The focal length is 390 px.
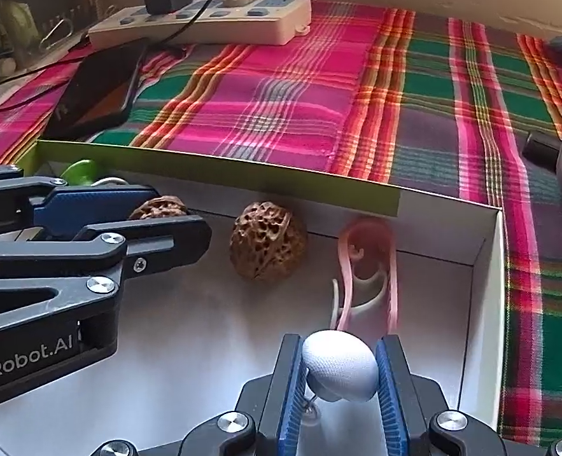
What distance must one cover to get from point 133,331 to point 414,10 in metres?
0.446

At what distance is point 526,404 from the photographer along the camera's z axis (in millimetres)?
109

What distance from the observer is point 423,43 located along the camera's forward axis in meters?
0.310

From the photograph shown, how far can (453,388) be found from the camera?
115 mm

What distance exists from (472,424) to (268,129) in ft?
0.643

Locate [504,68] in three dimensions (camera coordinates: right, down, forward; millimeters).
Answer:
(186, -142, 276)

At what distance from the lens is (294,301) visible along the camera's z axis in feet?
0.485

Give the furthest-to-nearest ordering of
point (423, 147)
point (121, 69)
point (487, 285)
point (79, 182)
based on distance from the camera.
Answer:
1. point (121, 69)
2. point (423, 147)
3. point (79, 182)
4. point (487, 285)

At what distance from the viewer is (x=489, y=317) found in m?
0.103

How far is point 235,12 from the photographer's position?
32.7 cm

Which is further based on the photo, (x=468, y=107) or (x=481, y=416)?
(x=468, y=107)

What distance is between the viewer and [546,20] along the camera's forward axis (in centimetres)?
33.1

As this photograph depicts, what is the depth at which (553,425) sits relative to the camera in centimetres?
10.0

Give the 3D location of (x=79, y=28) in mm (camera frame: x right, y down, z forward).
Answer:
(-313, -299, 477)

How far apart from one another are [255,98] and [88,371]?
0.631 feet

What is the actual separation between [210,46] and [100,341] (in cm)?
31.9

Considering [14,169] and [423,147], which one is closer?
[14,169]

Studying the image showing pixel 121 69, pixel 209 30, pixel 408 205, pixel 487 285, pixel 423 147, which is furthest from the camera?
pixel 209 30

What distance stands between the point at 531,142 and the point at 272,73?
18.8cm

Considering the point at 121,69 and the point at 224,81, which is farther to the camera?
the point at 121,69

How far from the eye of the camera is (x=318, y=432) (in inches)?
4.51

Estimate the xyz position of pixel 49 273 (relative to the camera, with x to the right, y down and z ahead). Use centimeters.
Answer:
(-6.1, 1.1, 8.9)

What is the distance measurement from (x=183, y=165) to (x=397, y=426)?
0.136 meters
